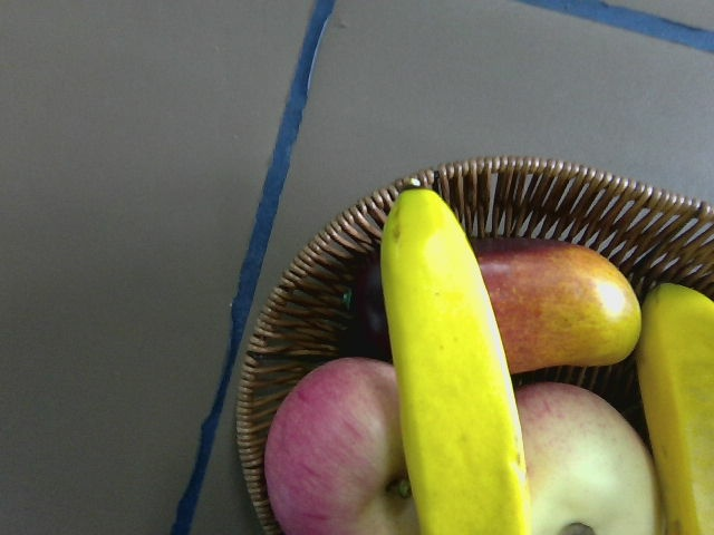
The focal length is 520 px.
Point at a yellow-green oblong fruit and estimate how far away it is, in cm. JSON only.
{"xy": [457, 400], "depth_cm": 16.5}
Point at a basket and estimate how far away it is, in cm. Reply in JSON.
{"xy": [655, 233], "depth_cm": 22.4}
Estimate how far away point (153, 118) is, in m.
0.266
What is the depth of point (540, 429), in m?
0.200
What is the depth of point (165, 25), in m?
0.262
